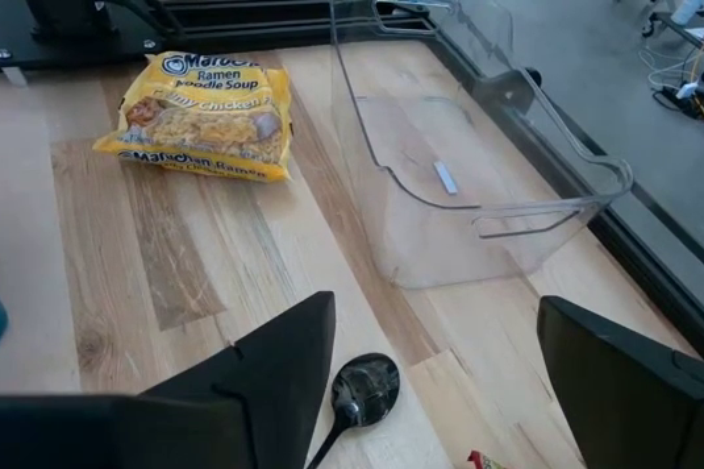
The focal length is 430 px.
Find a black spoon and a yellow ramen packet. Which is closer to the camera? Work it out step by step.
Black spoon: pixel (365, 386), depth ≈ 26.2 cm
Yellow ramen packet: pixel (204, 124), depth ≈ 32.0 cm
Comparison: 26.2 < 32.0
Answer: black spoon
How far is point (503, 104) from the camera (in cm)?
46.2
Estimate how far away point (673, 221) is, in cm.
187.2
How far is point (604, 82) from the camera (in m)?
2.570
